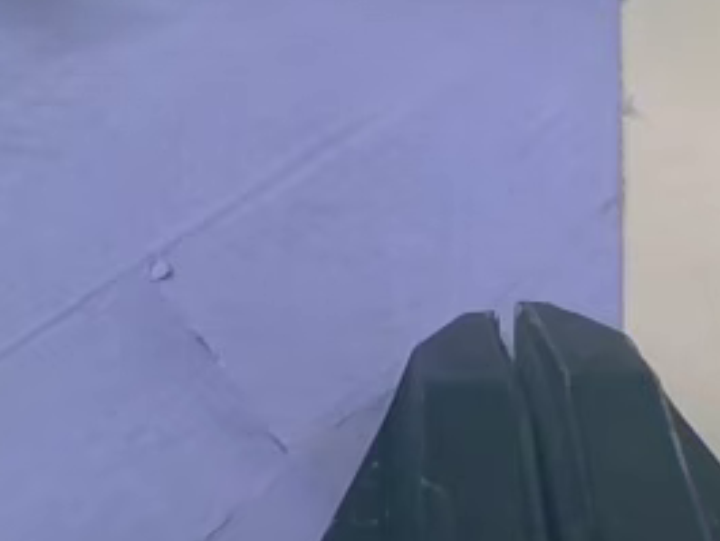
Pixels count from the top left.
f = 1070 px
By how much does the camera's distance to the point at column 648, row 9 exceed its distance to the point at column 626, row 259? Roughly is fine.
21 millimeters.
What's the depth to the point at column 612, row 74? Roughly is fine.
129 millimeters.
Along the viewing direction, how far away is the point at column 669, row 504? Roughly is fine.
66 millimeters.
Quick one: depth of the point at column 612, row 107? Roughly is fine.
126 millimeters.
